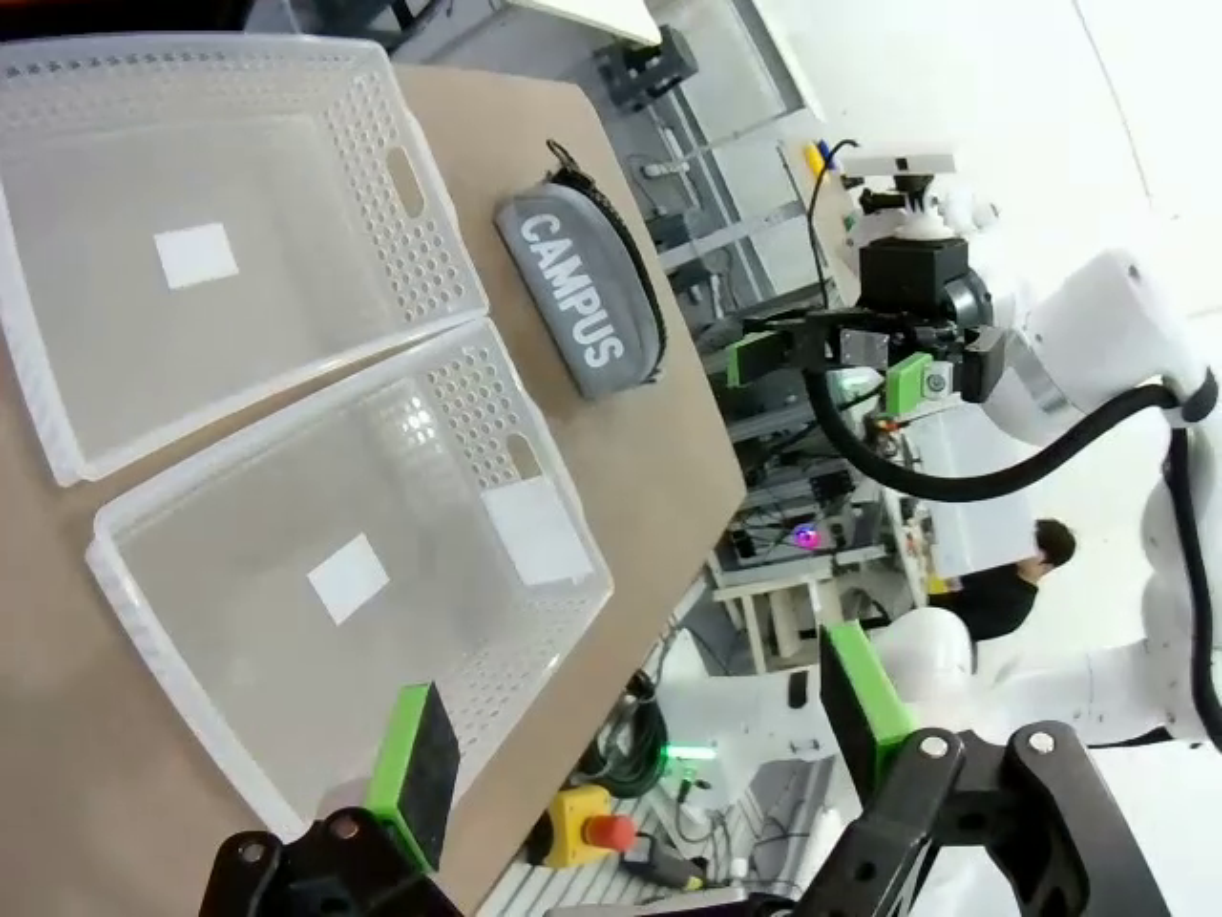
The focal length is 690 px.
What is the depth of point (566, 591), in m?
0.505
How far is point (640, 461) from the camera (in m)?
0.743
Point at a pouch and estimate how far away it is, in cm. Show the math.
Location: (583, 291)
Edges: (540, 183), (641, 385)
Span in the image = √((641 - 540)² + (385 - 183)²) = 226 px
True span ≈ 20.8 cm
Distance from the camera = focal length · true span / span in the image = 690 · 20.8 / 226 = 63.5 cm
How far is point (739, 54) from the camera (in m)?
3.162
